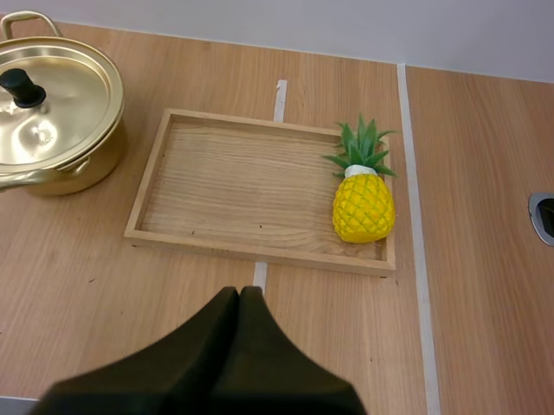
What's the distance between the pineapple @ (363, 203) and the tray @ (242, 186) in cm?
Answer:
13.3
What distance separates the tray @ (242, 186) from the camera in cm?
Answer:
36.5
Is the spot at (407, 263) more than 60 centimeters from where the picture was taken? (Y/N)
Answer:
N
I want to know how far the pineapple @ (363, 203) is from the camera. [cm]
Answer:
30.2
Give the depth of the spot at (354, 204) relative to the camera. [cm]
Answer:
30.4
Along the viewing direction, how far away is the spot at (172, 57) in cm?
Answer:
45.0
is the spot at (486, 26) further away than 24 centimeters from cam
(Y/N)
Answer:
Y
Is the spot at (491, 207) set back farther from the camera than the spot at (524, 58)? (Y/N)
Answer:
N
